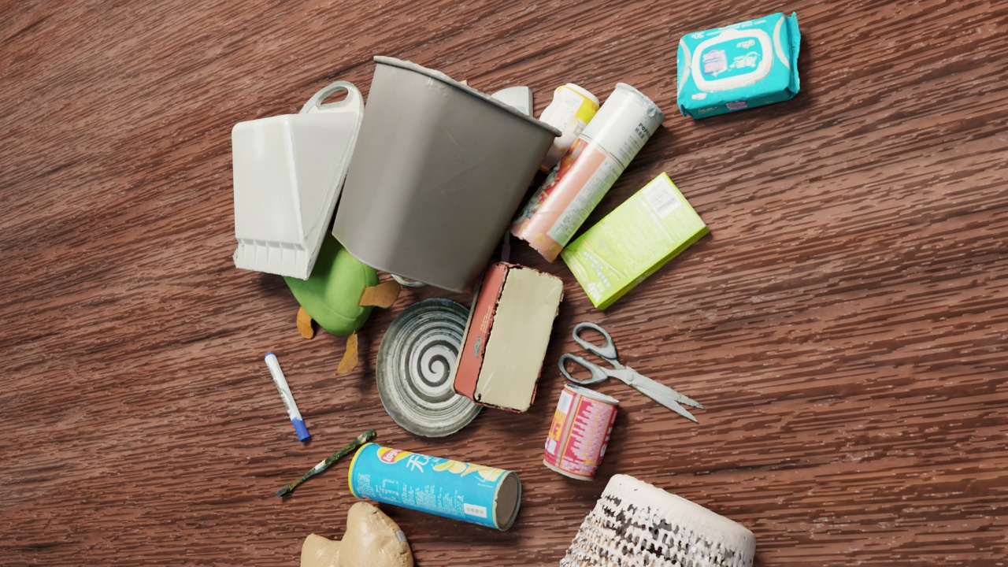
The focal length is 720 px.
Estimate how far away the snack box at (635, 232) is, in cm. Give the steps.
Edges: (578, 282), (687, 200)
Actual span across the view: about 16.0 cm
Apparent span = sqrt((687 - 578)^2 + (282 - 200)^2) = 136 px
Distance = focal length * actual span / apparent span = 720 * 16.0 / 136 = 84.7 cm
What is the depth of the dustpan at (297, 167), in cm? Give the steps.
Edges: (336, 81), (285, 276)
Actual span across the view: about 28.1 cm
Apparent span = sqrt((336 - 285)^2 + (276 - 81)^2) = 202 px
Distance = focal length * actual span / apparent span = 720 * 28.1 / 202 = 100.2 cm
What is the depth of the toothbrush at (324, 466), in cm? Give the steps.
Edges: (276, 496), (375, 430)
Actual span across the view: about 16.5 cm
Apparent span = sqrt((375 - 276)^2 + (496 - 430)^2) = 119 px
Distance = focal length * actual span / apparent span = 720 * 16.5 / 119 = 99.8 cm
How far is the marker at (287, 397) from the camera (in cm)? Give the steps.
Edges: (267, 353), (306, 441)
Actual span across the view: about 14.0 cm
Apparent span = sqrt((306 - 267)^2 + (441 - 353)^2) = 96 px
Distance = focal length * actual span / apparent span = 720 * 14.0 / 96 = 105.0 cm
